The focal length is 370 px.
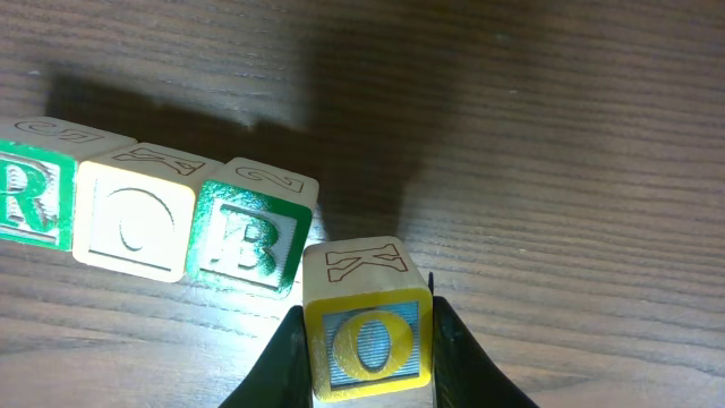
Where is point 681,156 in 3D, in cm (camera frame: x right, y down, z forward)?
(11.5, -1.6, 12.9)

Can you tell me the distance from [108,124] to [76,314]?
2.98 inches

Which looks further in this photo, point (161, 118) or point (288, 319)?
point (161, 118)

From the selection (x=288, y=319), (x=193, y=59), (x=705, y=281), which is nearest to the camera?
(x=288, y=319)

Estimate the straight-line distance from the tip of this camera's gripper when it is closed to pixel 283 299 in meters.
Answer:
0.054

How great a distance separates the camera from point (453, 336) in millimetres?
75

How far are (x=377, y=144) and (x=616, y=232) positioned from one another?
9.7 cm

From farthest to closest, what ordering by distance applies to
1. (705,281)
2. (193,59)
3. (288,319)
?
(705,281) → (193,59) → (288,319)

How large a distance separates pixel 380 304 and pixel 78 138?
0.095 metres

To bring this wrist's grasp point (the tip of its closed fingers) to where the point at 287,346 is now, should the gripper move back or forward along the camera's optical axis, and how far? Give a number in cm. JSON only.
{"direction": "back", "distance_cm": 2.1}

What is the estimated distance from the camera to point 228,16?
110 millimetres

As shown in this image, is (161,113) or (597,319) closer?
(161,113)

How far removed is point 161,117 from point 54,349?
0.105 m

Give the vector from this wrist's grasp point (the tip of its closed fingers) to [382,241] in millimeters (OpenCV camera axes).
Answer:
(7, -23, 16)

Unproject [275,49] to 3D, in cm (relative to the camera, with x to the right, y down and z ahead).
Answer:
(-2.6, -4.7, 11.3)

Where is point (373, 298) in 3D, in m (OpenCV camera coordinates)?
(0.003, 0.022, 0.085)

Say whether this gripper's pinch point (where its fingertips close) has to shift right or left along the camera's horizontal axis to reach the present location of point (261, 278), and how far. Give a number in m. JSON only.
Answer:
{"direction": "left", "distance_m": 0.027}

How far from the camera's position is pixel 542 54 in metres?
0.117

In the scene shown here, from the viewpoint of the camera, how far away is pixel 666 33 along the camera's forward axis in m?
0.117

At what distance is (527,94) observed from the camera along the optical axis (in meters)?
0.121

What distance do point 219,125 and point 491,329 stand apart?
0.421ft

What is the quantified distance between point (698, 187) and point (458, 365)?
0.130m

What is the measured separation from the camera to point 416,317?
0.285ft

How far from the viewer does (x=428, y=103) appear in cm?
12.0

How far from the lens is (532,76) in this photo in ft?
0.390

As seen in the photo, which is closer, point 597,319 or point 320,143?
point 320,143

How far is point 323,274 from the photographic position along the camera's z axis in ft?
0.312
